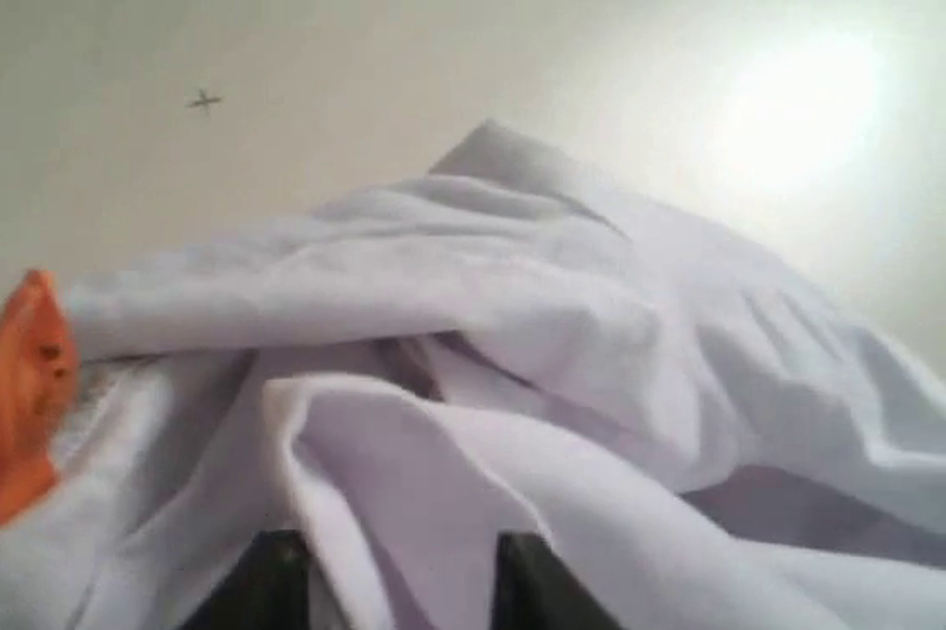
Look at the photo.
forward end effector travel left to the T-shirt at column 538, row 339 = 7.5 centimeters.
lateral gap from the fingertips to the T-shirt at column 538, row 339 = Right by 2.9 centimeters.
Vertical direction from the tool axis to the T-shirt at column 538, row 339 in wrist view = Up.
